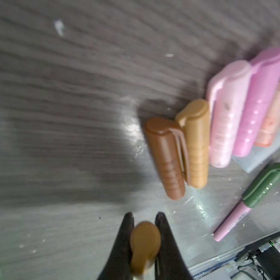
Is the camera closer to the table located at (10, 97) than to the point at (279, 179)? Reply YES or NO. YES
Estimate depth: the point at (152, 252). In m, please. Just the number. 0.064
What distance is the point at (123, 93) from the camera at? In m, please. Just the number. 0.061
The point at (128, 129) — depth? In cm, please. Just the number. 7.2
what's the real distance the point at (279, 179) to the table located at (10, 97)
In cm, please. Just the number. 21.4
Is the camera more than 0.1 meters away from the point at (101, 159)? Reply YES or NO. NO
